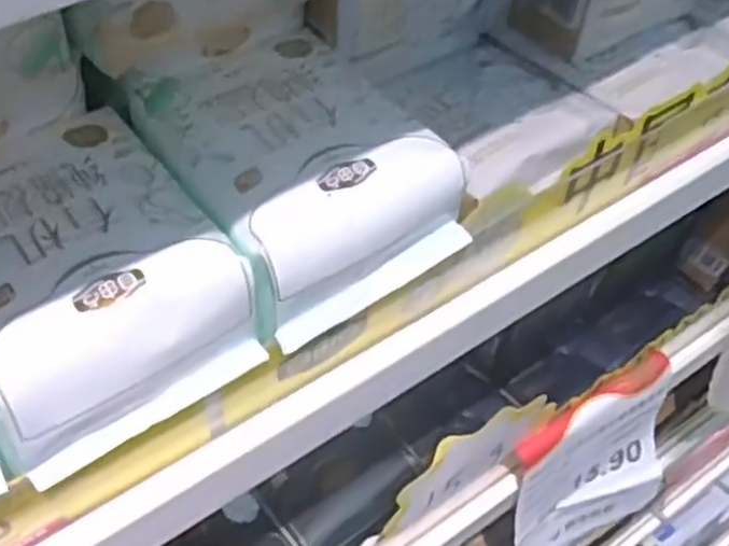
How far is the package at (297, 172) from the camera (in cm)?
34.1
